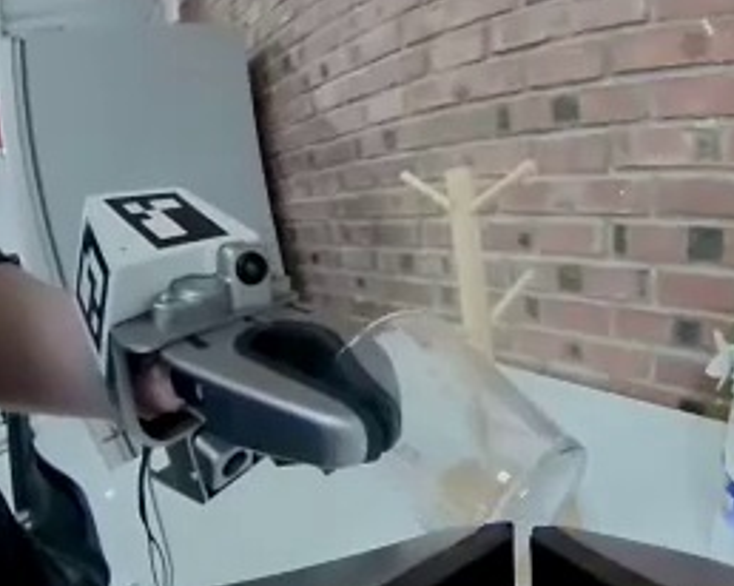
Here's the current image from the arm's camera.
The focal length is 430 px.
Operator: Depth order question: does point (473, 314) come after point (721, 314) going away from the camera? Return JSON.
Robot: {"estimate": false}
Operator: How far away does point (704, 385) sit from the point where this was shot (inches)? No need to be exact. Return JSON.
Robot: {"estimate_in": 17}
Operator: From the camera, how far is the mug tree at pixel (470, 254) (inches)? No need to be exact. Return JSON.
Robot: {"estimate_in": 12}
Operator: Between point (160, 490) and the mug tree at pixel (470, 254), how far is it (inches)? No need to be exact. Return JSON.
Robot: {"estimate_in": 22}
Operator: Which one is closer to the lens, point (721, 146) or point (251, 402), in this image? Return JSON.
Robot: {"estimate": "point (251, 402)"}
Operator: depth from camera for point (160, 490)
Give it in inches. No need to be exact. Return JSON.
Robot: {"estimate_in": 23}
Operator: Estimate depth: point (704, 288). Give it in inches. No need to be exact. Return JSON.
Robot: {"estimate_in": 16}
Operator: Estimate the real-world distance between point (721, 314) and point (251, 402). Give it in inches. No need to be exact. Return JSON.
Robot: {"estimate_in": 20}
